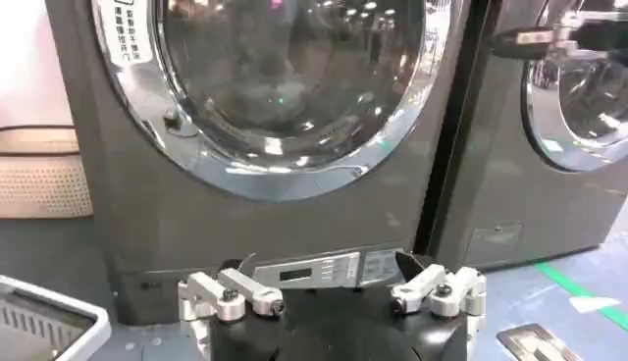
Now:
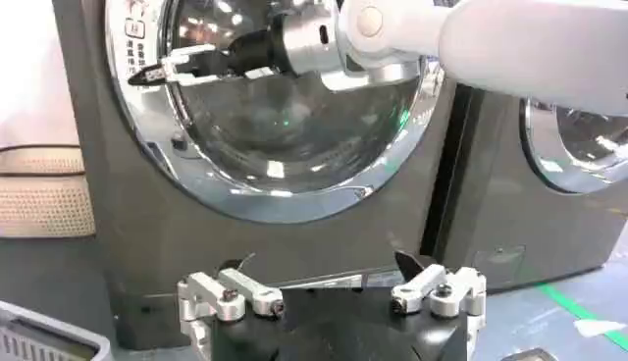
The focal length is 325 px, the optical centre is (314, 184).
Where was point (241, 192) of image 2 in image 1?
[238, 171]
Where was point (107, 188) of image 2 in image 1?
[102, 165]
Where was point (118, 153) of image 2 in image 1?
[111, 129]
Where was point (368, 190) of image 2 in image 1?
[364, 169]
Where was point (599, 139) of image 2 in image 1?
[601, 117]
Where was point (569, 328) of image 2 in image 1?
[565, 304]
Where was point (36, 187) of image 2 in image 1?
[33, 167]
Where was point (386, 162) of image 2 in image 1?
[382, 141]
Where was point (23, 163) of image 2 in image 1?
[18, 143]
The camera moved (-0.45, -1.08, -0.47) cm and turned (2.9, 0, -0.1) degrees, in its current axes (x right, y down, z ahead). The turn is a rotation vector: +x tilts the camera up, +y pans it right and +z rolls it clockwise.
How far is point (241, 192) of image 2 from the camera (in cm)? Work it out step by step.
Match in image 1: (238, 171)
Lens distortion: small
Without the rotation = (238, 171) rotated by (-2.9, 0, 0.1) degrees = (238, 187)
Disparity in y = 187 - 192 = -5 px, too small to triangulate
Depth by eye ~ 55.3 cm
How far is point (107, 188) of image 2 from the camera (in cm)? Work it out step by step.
Match in image 1: (102, 165)
Lens distortion: small
Without the rotation = (102, 165) rotated by (-2.9, 0, 0.1) degrees = (102, 181)
Disparity in y = 181 - 188 = -7 px, too small to triangulate
Depth by eye ~ 50.5 cm
